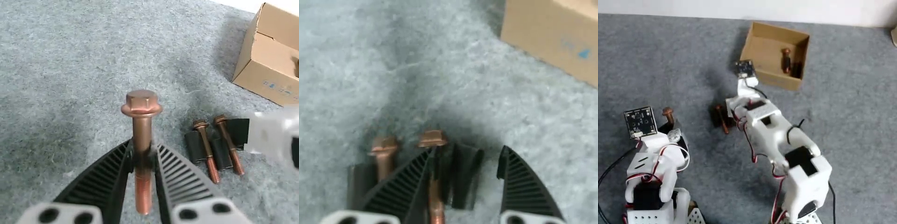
Query: i need the depth for the copper bolt at (x=141, y=104)
Measure in mm. Leave out the unit.
Result: 98
Query: the spot at pixel (x=192, y=88) or the spot at pixel (x=135, y=15) nearer to camera
Result: spot at pixel (x=192, y=88)
Query: delta depth the spot at pixel (x=176, y=66) vs the spot at pixel (x=30, y=141), in mm? Leave out the unit.
Result: 88
Query: between the spot at pixel (x=200, y=121) and the spot at pixel (x=143, y=21) which is further from camera
Result: spot at pixel (x=143, y=21)
Query: Along the viewing direction, how far away is the spot at pixel (x=158, y=39), in mm? Leave out the unit.
Result: 329
